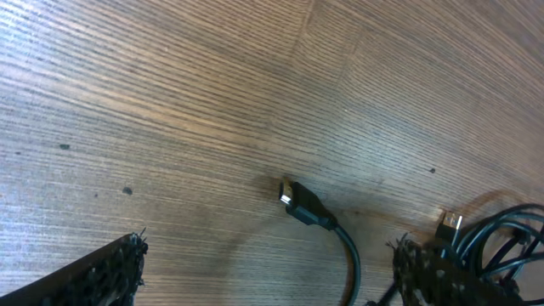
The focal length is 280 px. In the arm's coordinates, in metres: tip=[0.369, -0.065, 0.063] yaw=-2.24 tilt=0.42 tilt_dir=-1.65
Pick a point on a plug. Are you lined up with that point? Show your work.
Plug: pixel (304, 207)
Going straight down, the gripper lands at: (226, 182)
Error right in the image ≈ 0.044 m
Error up in the image ≈ -0.015 m
Image right, in the arm's axes = (cos(yaw), sin(yaw)) = (cos(-2.24), sin(-2.24)) = (-0.620, -0.784)
Image up, in the arm's axes = (-sin(yaw), cos(yaw)) = (0.784, -0.620)
Move = error right × image right + error up × image up = 0.044 × (-0.620, -0.784) + (-0.015) × (0.784, -0.620) = (-0.039, -0.025) m
Goal = tip + move = (0.369, -0.065) + (-0.039, -0.025) = (0.330, -0.090) m
Distance to move = √((-0.039)² + (-0.025)²) = 0.046 m
Lined up (within 0.02 m)? 0.046 ≥ 0.02, so no
